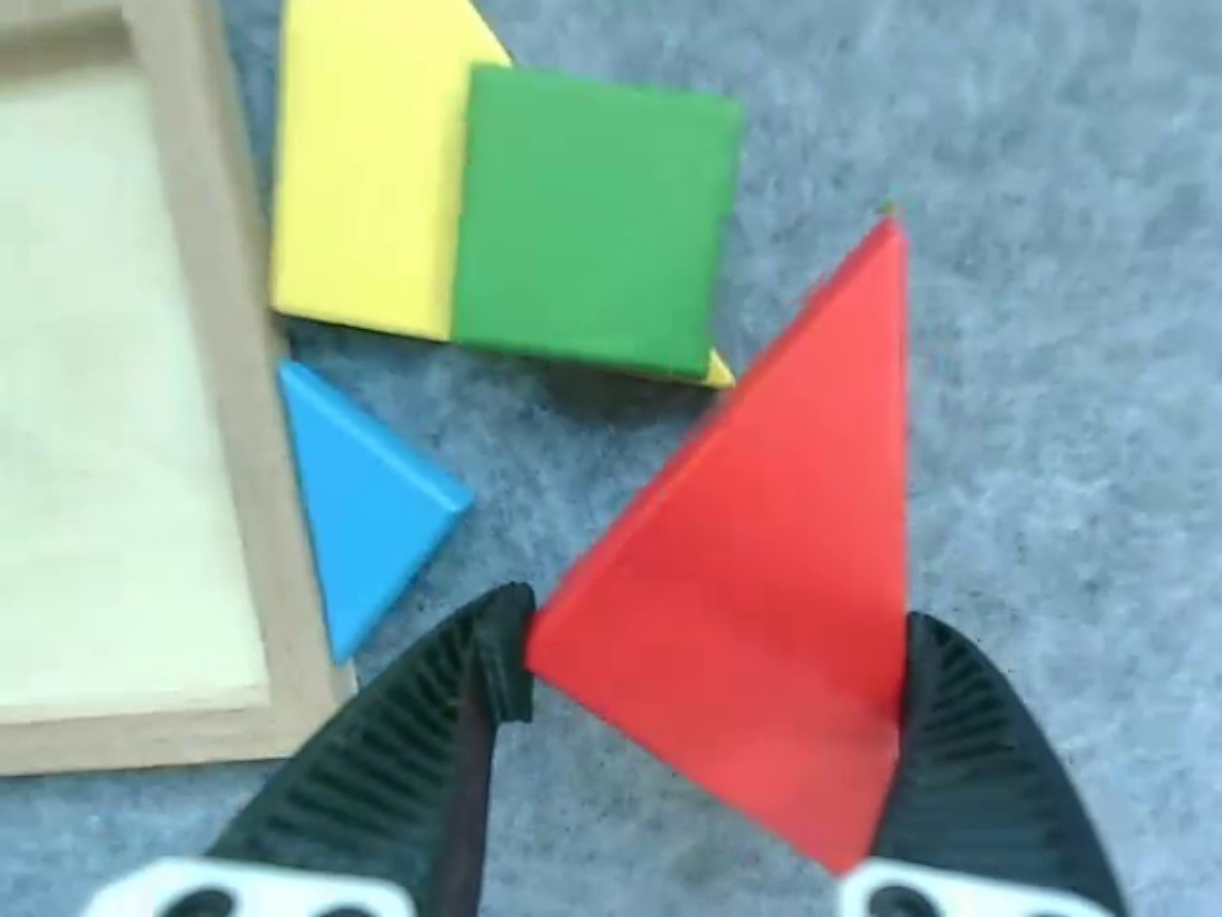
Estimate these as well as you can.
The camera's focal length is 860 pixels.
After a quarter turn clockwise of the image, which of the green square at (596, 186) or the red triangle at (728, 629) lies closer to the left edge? the red triangle
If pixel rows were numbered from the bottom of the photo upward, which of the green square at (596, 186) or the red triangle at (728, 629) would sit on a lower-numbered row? the red triangle
